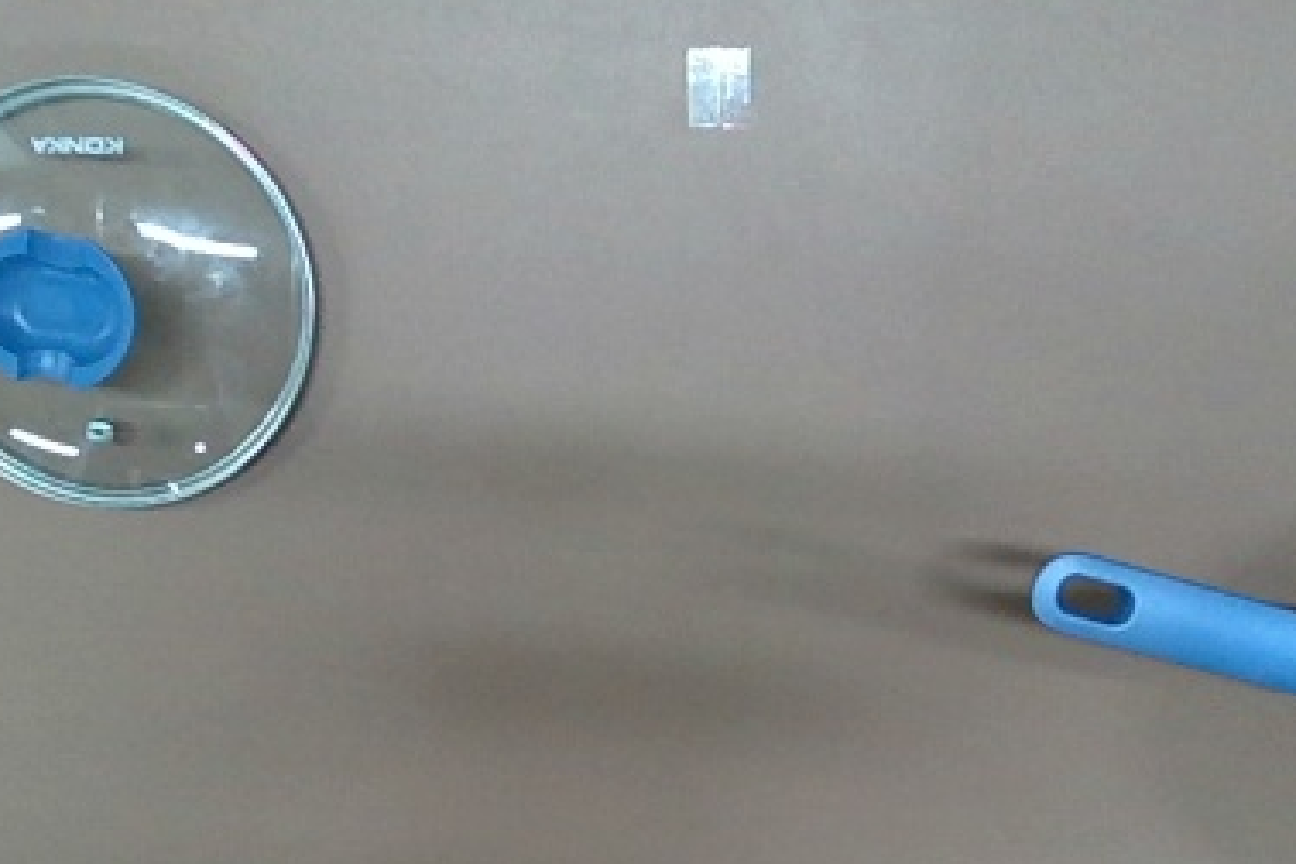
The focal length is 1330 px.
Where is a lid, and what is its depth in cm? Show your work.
Position in the image: (101, 296)
Opposite edges: (99, 80), (99, 505)
Size in the image = 505 − 80 = 425 px
True size ≈ 16.9 cm
Depth = focal length × true size ÷ size in the image = 1330 × 16.9 ÷ 425 = 52.9 cm
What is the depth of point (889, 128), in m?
0.517
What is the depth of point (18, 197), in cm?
52.1
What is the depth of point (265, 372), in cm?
53.7
